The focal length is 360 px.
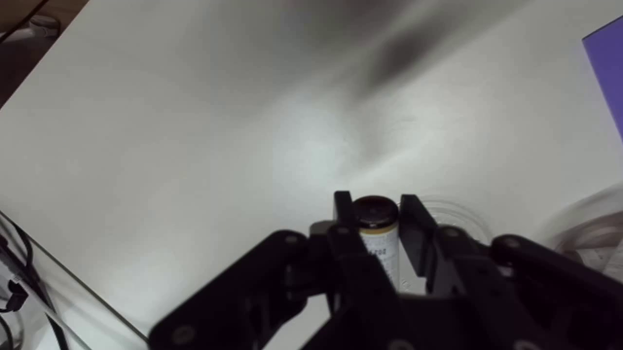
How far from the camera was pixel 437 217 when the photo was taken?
1.043 feet

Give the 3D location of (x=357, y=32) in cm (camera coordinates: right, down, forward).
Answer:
(3.2, -10.6, 26.3)

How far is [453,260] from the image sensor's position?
0.104 meters

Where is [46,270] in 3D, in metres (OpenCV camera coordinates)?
(-0.311, 0.109, 0.417)

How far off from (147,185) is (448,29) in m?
0.295

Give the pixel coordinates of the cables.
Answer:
(41,302)

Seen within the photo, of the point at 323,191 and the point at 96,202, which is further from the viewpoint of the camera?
the point at 96,202

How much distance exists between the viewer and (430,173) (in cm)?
30.1

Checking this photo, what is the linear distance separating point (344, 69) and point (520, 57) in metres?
0.125

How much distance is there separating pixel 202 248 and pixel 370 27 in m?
0.265

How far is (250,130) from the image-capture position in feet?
1.008

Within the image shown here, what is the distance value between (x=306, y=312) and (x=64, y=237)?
0.277m

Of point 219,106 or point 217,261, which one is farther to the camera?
point 217,261

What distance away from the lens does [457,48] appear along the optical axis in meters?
0.257

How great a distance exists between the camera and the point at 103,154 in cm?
33.8

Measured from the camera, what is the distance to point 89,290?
16.58 inches

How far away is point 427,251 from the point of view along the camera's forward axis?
0.137 metres

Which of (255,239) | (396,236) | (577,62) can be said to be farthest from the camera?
(255,239)
